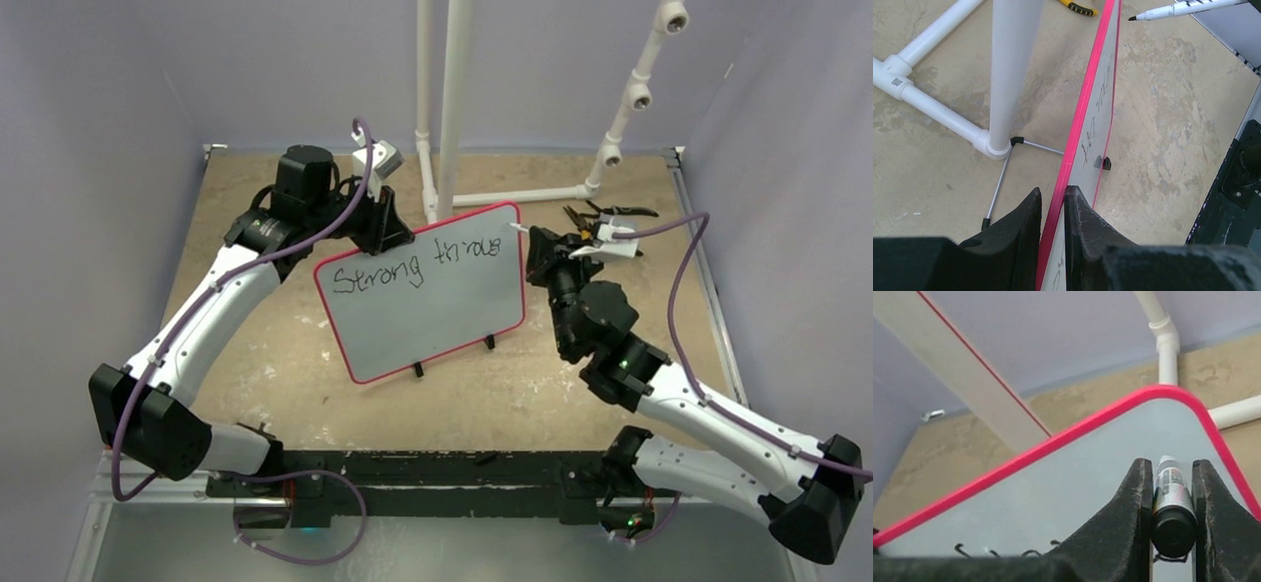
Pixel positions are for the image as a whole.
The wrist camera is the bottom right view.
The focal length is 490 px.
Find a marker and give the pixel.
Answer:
[1173,518]

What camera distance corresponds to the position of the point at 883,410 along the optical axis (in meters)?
0.961

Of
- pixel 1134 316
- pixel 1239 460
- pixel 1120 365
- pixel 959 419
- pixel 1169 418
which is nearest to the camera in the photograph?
pixel 1169 418

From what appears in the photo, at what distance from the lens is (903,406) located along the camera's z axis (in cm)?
99.5

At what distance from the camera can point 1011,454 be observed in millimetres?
758

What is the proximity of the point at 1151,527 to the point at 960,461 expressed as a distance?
74.1 centimetres

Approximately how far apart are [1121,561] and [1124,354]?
27.25 inches

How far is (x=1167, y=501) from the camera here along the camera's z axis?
112 millimetres

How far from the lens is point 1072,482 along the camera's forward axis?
0.249 metres

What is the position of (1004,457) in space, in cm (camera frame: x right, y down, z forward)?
(-8.8, 3.0, 76.4)

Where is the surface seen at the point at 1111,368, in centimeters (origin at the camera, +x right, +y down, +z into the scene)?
(7.1, -10.5, 75.7)

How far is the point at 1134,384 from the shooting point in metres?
0.700

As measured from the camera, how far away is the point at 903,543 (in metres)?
0.275

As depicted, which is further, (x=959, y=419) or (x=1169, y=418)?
(x=959, y=419)

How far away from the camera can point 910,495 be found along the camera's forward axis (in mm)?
844

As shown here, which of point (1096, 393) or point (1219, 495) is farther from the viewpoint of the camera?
point (1096, 393)

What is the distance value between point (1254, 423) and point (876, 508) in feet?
2.062

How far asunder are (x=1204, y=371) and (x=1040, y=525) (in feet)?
1.452
